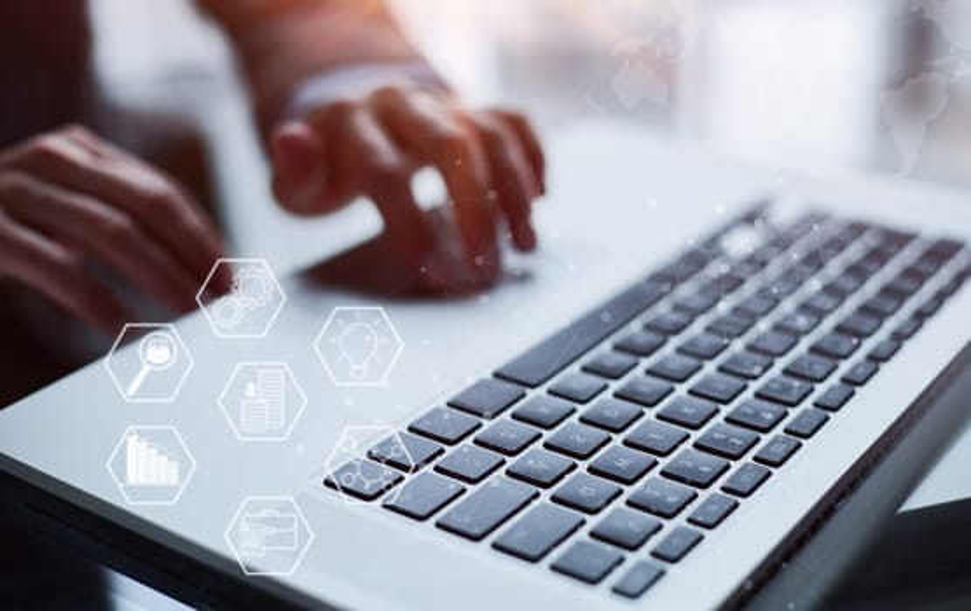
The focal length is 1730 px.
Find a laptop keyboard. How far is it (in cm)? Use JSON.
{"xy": [666, 400], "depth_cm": 49.7}
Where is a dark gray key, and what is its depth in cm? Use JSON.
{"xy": [488, 508], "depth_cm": 44.7}
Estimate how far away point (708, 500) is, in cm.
45.1
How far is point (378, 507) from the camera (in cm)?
45.2
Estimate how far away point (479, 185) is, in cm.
60.8
